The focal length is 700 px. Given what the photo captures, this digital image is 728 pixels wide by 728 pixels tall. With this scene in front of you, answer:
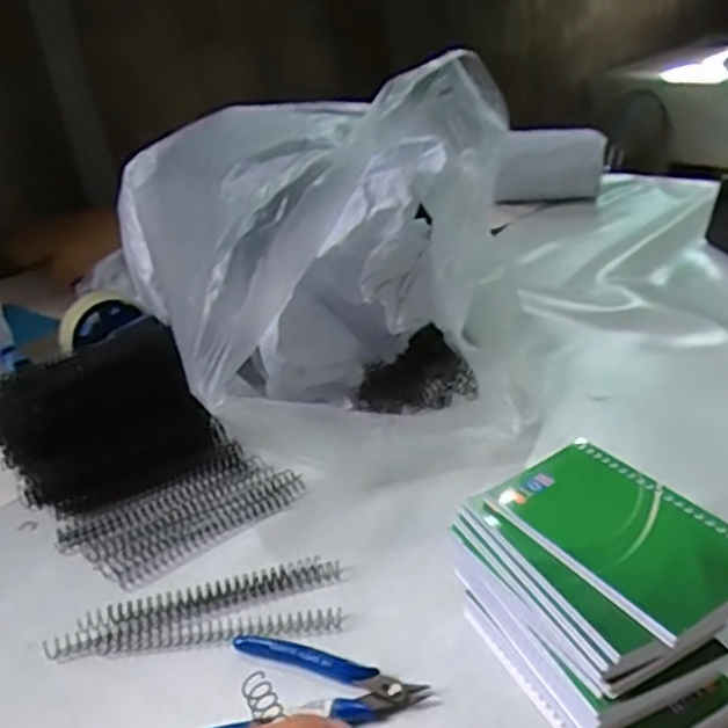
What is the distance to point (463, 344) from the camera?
24.40 inches

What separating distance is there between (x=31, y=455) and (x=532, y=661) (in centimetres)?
40.6

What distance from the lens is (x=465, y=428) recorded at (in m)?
0.575

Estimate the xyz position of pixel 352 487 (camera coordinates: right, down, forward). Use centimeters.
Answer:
(-0.9, 9.6, 54.6)

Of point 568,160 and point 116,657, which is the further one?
point 568,160

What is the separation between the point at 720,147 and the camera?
2.073m

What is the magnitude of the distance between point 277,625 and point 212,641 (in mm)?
41

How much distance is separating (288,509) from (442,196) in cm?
30.4

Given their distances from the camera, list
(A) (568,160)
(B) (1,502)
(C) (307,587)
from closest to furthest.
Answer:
(C) (307,587) < (B) (1,502) < (A) (568,160)

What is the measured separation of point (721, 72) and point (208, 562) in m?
2.216

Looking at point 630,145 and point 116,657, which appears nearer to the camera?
point 116,657

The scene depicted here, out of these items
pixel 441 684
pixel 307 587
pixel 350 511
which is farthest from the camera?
pixel 350 511

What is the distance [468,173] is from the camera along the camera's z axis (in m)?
0.603

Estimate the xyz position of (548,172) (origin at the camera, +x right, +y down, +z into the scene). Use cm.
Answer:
(28.6, -29.6, 108.3)

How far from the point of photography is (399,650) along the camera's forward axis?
0.421 meters

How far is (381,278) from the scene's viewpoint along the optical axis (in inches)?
25.45

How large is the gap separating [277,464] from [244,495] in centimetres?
4.9

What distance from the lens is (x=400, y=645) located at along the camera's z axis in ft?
1.390

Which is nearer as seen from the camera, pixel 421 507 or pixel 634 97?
pixel 421 507

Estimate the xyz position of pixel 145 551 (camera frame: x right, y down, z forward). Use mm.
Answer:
(-159, 136, 510)

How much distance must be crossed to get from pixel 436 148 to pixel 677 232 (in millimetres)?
522

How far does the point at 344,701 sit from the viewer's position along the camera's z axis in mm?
385

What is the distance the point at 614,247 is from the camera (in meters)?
0.955
